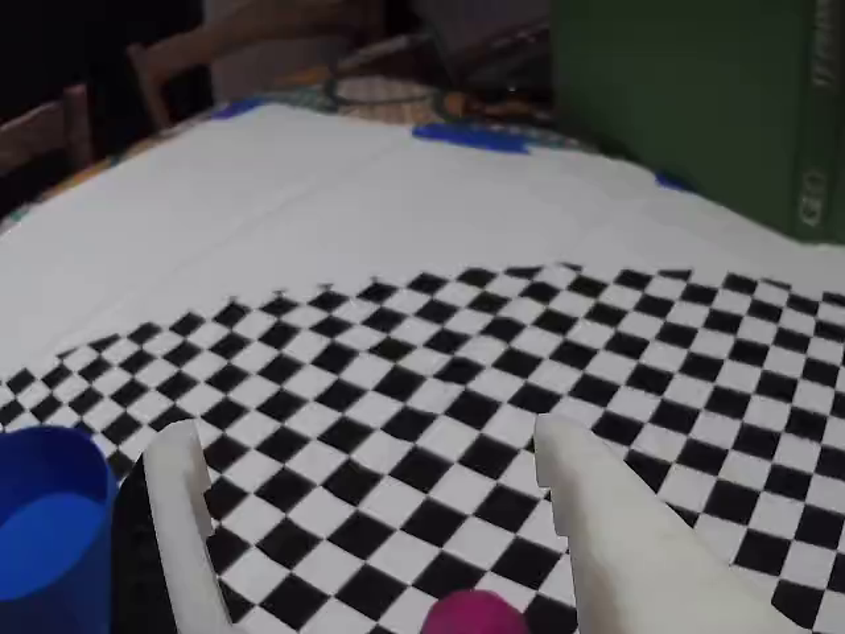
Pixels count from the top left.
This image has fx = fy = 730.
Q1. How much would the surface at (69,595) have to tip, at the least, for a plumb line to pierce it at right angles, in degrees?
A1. 88 deg.

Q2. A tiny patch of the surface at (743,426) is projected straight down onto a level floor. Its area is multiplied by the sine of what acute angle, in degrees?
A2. 90 deg.

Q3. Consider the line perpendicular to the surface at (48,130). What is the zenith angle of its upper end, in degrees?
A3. 87 deg.

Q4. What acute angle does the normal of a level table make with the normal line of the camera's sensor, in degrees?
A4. 56 deg.

